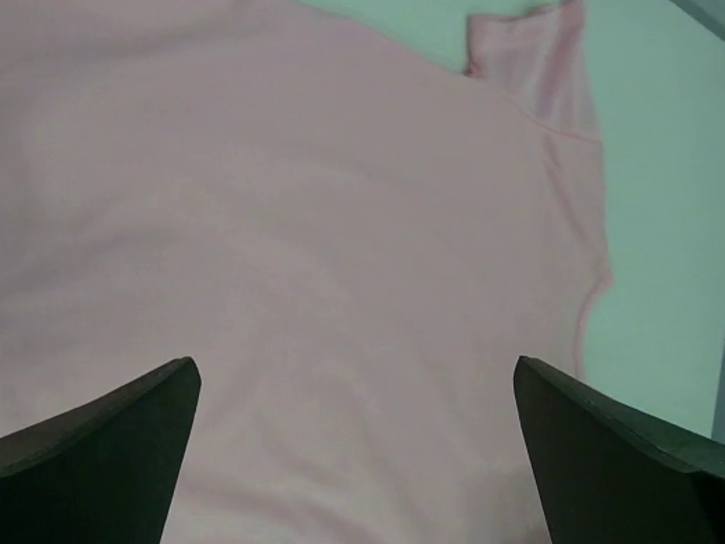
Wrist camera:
The range from the camera to the point at [413, 366] is 42 cm.
Seen from the camera, the point at [106, 323] lies at a depth of 30 cm.
The point at [458, 171] is more remote from the camera than the point at [98, 74] by 14 cm.
The distance separating the point at [98, 74] and the point at [106, 323] is roughly 13 cm.
